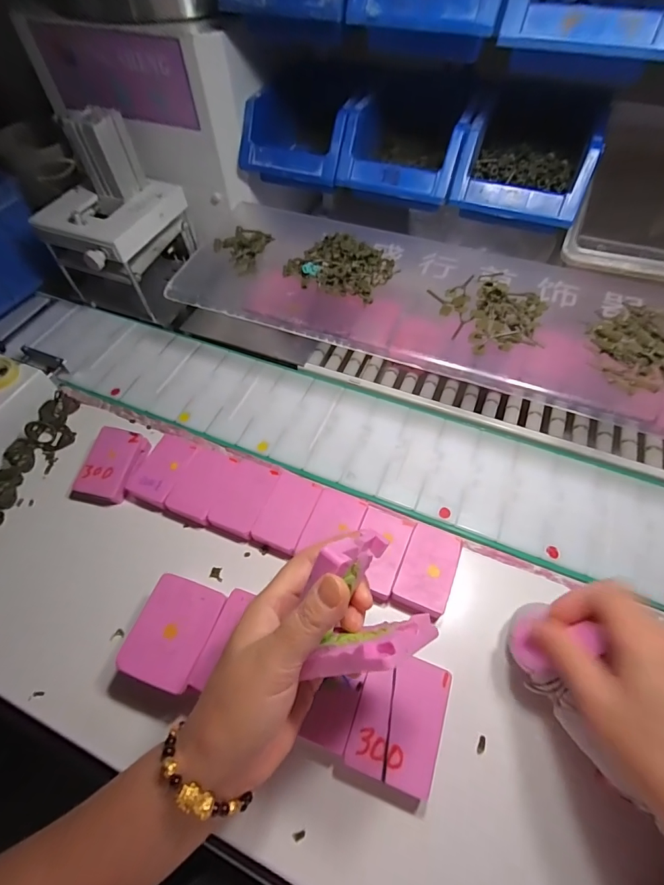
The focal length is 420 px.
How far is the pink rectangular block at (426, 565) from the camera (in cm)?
35.3
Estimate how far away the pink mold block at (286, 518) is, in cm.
38.3
